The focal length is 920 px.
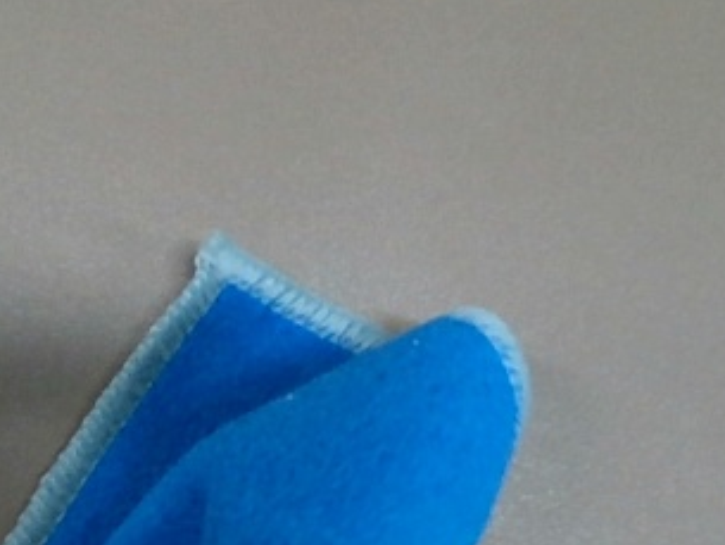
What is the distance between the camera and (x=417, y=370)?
146mm

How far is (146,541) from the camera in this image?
13.9 cm

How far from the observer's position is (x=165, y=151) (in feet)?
0.562

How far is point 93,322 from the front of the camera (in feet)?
0.535

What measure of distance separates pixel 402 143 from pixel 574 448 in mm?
67

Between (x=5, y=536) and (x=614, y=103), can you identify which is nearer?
(x=5, y=536)

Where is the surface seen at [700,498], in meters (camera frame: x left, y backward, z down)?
(-0.067, -0.182, 0.045)

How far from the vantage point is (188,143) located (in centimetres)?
17.2

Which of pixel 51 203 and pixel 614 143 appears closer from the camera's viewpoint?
pixel 51 203

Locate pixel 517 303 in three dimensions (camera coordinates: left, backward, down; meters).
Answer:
(-0.030, -0.181, 0.006)

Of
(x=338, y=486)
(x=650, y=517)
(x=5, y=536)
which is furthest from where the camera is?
(x=650, y=517)

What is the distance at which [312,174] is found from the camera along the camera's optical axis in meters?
0.176

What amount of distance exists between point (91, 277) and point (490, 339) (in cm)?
7.2

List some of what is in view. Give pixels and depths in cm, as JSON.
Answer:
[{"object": "cloth", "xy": [319, 541], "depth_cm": 12.6}]

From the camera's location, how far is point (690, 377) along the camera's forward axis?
18.6 cm

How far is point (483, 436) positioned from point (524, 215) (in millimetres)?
54

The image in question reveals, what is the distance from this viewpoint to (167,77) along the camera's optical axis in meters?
0.174

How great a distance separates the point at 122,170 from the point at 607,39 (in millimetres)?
100
